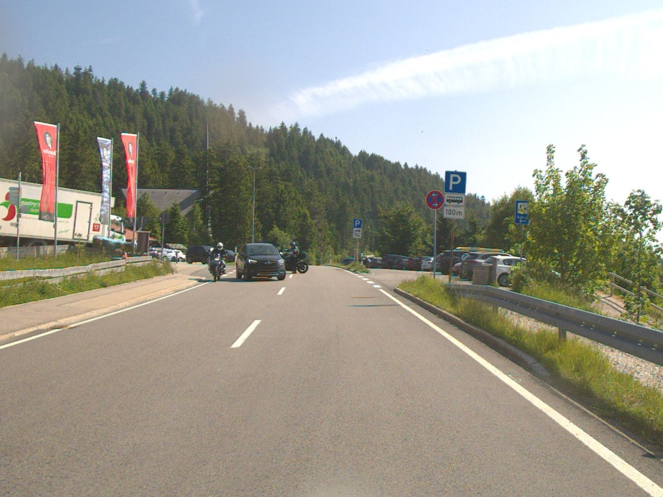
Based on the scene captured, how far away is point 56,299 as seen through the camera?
1918 cm

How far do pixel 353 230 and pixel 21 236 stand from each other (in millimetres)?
21665

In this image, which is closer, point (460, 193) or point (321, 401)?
point (321, 401)

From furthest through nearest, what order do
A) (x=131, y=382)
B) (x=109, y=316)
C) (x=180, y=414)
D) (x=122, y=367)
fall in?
(x=109, y=316) > (x=122, y=367) > (x=131, y=382) > (x=180, y=414)

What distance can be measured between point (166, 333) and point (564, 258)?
13647mm

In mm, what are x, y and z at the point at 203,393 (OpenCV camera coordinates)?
(-1319, 1428, 7587)

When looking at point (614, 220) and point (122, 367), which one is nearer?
point (122, 367)

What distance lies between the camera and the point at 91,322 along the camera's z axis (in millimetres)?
14920

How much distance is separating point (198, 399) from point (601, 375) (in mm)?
4488

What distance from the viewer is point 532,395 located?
24.7 feet

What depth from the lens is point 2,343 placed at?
11.6 metres

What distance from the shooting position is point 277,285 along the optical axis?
2811cm

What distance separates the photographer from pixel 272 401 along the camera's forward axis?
7.30 m

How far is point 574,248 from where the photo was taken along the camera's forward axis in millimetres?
21680

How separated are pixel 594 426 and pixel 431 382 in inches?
90.2

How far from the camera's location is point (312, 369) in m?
8.97

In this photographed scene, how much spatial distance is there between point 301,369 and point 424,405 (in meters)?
2.31

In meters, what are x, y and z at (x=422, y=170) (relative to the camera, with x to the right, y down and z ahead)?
(2.93, -2.38, 23.23)

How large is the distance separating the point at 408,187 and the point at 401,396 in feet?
52.5

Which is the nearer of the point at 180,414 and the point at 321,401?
the point at 180,414

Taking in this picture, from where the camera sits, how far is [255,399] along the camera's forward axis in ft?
23.7

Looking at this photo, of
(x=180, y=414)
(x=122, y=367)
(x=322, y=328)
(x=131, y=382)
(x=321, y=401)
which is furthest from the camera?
(x=322, y=328)

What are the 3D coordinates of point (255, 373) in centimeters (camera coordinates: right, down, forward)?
(-90, 142, 877)
